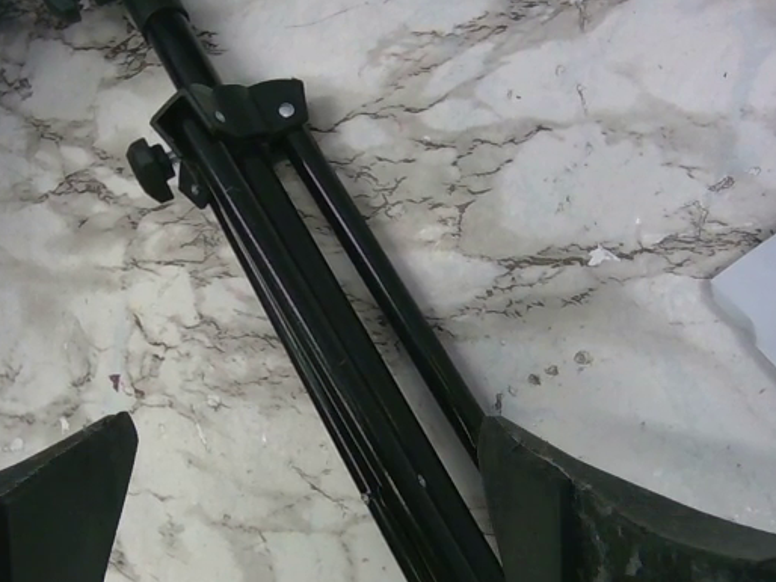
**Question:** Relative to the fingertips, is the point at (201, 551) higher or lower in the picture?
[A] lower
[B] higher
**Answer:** [A] lower

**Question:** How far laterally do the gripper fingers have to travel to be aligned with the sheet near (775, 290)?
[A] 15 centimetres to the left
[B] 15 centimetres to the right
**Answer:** [B] 15 centimetres to the right

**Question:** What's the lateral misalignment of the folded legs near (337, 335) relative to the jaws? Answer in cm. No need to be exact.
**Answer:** 1 centimetre to the right

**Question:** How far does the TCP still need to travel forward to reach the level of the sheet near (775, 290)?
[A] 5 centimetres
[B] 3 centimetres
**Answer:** [A] 5 centimetres

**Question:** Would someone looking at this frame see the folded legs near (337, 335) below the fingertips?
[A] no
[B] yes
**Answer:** [A] no

